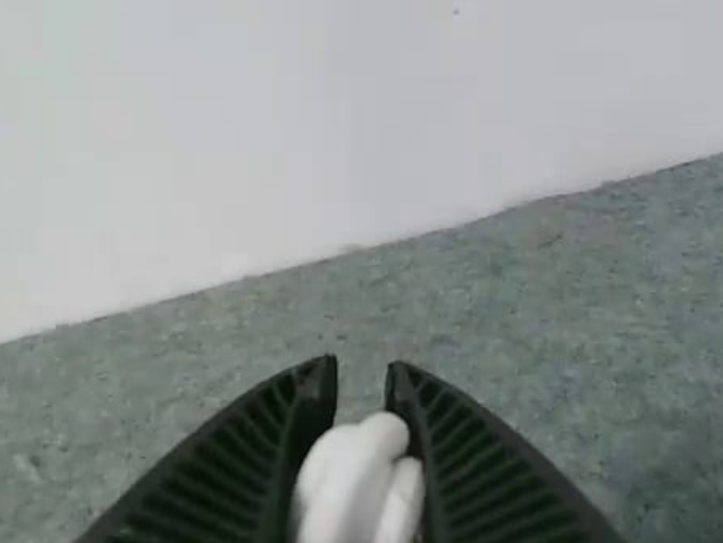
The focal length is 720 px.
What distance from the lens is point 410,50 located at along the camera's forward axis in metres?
0.361

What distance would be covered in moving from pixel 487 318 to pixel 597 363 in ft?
0.200

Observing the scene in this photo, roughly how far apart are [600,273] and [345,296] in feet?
0.453

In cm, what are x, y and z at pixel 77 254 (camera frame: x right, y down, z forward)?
(-16.3, -1.0, 43.1)

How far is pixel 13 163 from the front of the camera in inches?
15.46

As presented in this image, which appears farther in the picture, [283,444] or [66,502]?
[66,502]

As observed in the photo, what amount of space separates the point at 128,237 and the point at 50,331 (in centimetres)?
9.0

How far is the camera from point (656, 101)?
38.3 cm

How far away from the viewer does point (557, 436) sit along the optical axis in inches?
11.62

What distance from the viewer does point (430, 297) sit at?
379 millimetres

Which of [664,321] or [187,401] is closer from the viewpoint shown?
[664,321]

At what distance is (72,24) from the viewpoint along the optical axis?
0.348 metres

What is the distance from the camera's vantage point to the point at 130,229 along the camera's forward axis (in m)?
0.422

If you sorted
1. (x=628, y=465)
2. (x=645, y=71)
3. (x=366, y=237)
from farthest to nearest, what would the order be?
1. (x=366, y=237)
2. (x=645, y=71)
3. (x=628, y=465)

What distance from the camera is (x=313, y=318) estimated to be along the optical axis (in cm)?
39.7

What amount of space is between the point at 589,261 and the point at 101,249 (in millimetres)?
275

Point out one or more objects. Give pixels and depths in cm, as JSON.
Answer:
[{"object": "plain white wall", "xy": [371, 23], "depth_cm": 35.2}]

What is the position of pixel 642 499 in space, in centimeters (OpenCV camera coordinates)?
(10.4, 8.4, 26.6)
